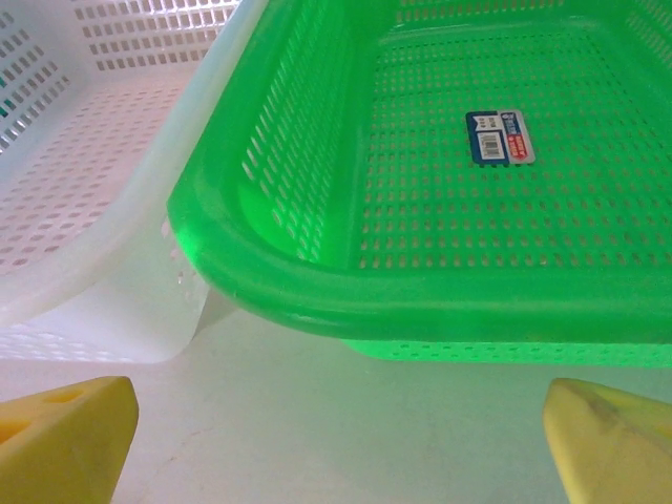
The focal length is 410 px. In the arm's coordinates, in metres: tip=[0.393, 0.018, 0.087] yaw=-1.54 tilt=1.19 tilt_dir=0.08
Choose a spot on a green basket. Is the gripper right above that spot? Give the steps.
Green basket: pixel (332, 202)
Spot straight below the gripper: (364, 478)
Error right in the picture ~ -0.011 m
Error up in the picture ~ 0.132 m
Picture right, in the arm's axes = (cos(yaw), sin(yaw)) = (cos(-1.54), sin(-1.54)) = (0.031, -1.000)
Picture up, in the arm's axes = (-sin(yaw), cos(yaw)) = (1.000, 0.031)
Move = error right * picture right + error up * picture up = -0.011 * (0.031, -1.000) + 0.132 * (1.000, 0.031) = (0.132, 0.015) m
New position = tip + move = (0.393, 0.018) + (0.132, 0.015) = (0.525, 0.033) m
Distance to move = sqrt(0.132**2 + 0.015**2) = 0.133 m
Lined up (within 0.02 m)? 0.133 >= 0.02, so no
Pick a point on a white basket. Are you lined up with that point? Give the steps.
White basket: pixel (101, 83)
Spot straight below the gripper: (364, 478)
Error right in the picture ~ -0.230 m
Error up in the picture ~ 0.328 m
Picture right, in the arm's axes = (cos(yaw), sin(yaw)) = (cos(-1.54), sin(-1.54)) = (0.031, -1.000)
Picture up, in the arm's axes = (-sin(yaw), cos(yaw)) = (1.000, 0.031)
Move = error right * picture right + error up * picture up = -0.230 * (0.031, -1.000) + 0.328 * (1.000, 0.031) = (0.321, 0.240) m
New position = tip + move = (0.393, 0.018) + (0.321, 0.240) = (0.714, 0.258) m
Distance to move = sqrt(0.321**2 + 0.240**2) = 0.401 m
Lined up (within 0.02 m)? 0.401 >= 0.02, so no
